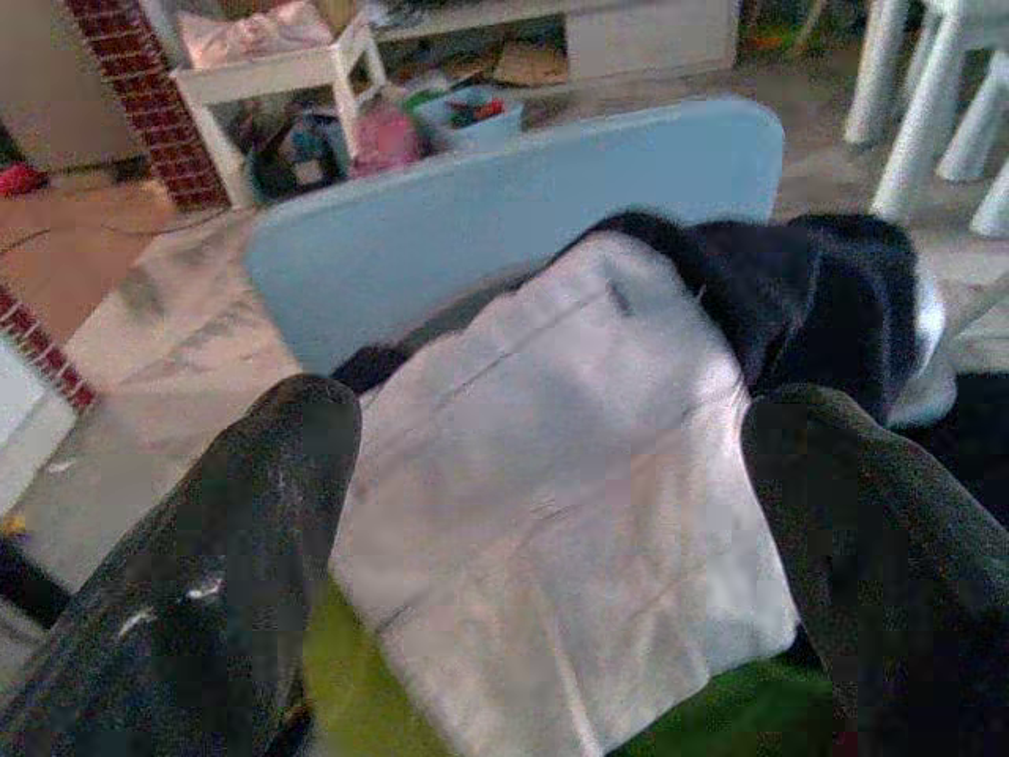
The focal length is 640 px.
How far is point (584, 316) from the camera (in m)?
0.193
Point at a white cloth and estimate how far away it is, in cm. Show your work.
Pixel: (552, 473)
Edge pixels: (451, 335), (681, 699)
Size in the image = √((681 − 451)² + (699 − 335)²) = 431 px
Actual size ≈ 12.3 cm
Distance from the camera = focal length × actual size / size in the image = 640 × 12.3 / 431 = 18.3 cm
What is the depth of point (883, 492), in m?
0.069
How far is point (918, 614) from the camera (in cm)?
6.3
